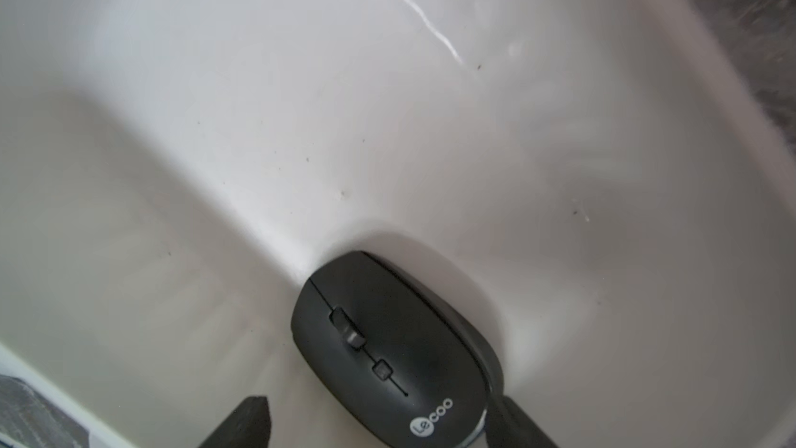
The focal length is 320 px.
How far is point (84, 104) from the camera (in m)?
0.14
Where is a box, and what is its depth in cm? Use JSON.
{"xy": [190, 96], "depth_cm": 13.1}
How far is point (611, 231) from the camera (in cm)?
13.5
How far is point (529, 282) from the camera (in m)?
0.14
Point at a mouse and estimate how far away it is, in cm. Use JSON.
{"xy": [387, 359], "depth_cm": 12.7}
